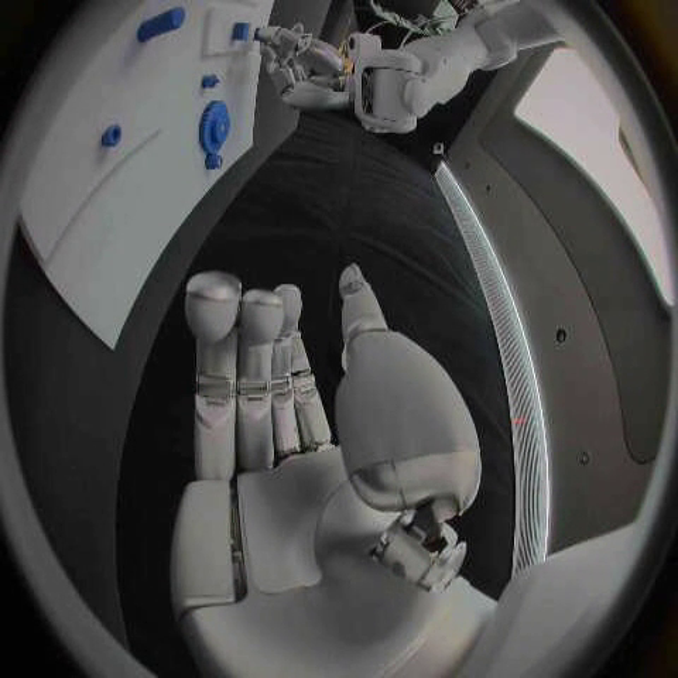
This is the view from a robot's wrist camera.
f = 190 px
the point at (215,151) depth (from camera): 7.3 in
the point at (469,358) camera range: 37.7 in
the point at (389,177) camera distance: 54.1 in
